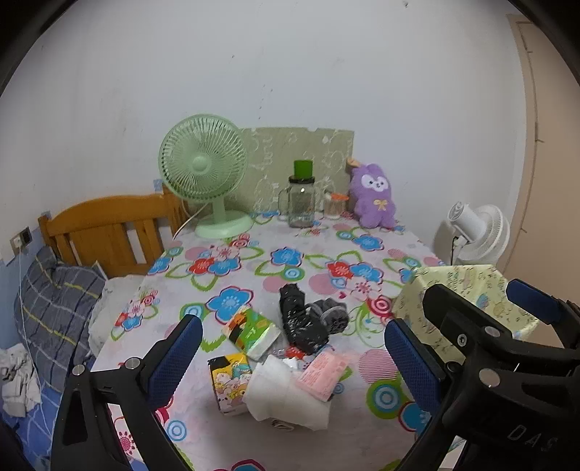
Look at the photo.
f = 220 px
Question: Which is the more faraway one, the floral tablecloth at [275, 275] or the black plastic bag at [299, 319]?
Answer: the floral tablecloth

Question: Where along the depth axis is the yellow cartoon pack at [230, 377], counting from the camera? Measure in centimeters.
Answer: roughly 22.2 cm

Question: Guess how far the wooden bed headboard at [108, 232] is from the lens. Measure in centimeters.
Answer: roughly 67.0 cm

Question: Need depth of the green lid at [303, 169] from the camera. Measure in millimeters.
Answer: roughly 559 mm

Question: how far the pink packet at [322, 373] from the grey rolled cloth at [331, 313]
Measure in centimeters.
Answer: roughly 9.2 cm

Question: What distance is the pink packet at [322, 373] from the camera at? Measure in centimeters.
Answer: roughly 22.3 cm

